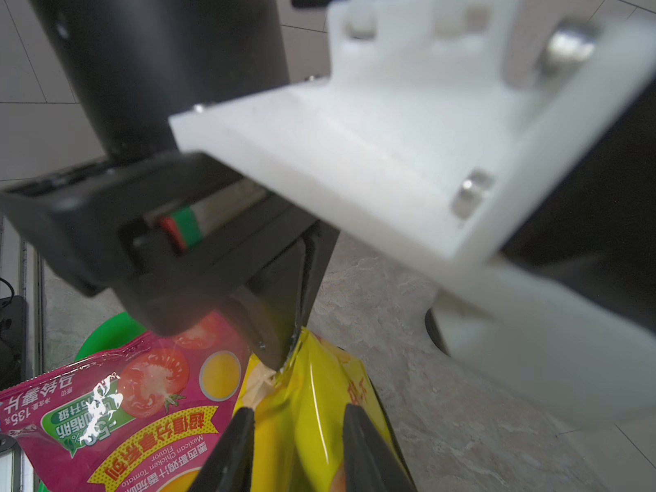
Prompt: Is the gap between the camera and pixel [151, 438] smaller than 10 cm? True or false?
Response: False

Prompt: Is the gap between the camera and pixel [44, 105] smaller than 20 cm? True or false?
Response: False

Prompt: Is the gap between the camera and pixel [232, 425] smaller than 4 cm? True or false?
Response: False

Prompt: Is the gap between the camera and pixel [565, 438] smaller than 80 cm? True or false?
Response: True

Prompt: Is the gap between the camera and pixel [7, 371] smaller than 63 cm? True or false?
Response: True

